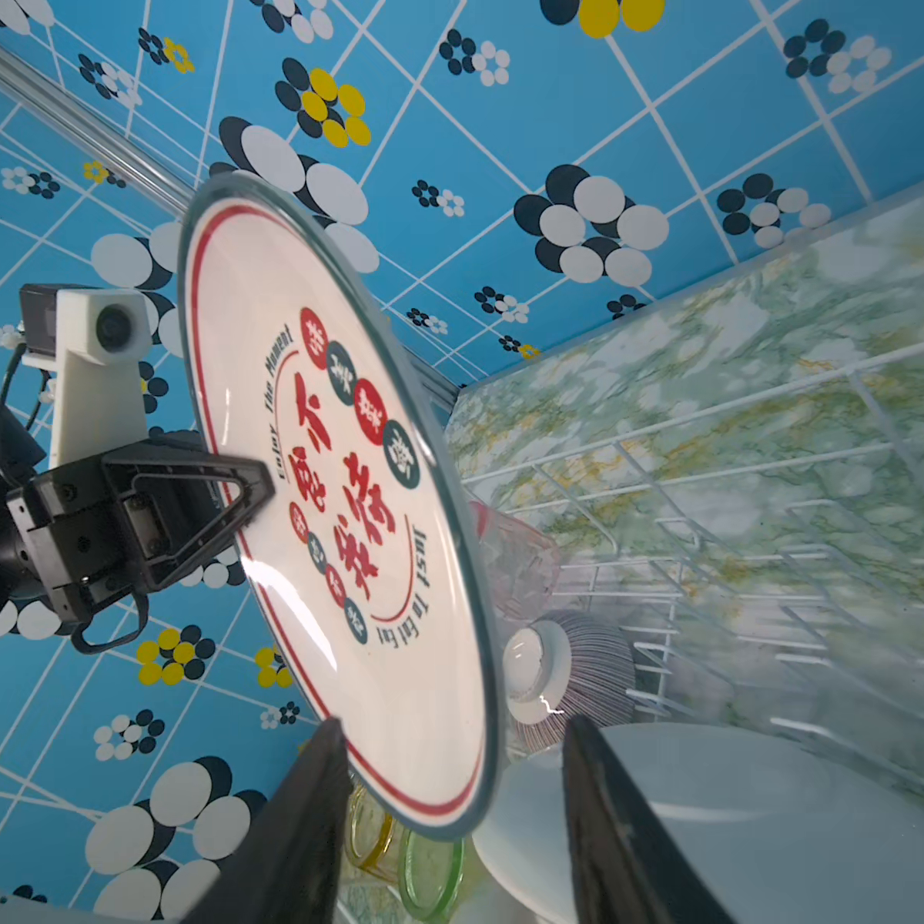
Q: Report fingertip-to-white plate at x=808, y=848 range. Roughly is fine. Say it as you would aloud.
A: six inches
